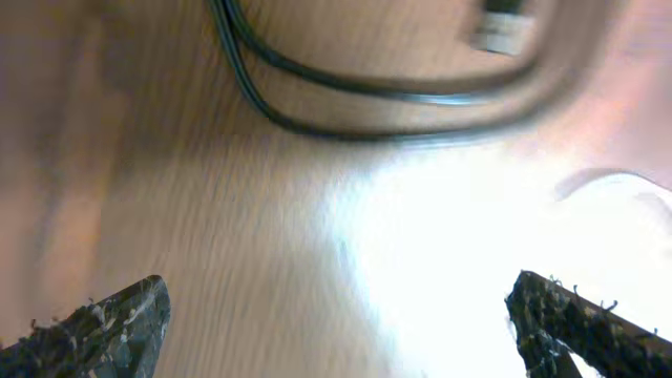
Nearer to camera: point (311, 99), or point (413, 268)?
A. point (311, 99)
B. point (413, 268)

A

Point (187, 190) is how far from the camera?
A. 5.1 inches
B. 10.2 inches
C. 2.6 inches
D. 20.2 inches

A

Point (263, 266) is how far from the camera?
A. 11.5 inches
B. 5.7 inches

B

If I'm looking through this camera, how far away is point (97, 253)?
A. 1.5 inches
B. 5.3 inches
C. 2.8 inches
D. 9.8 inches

B

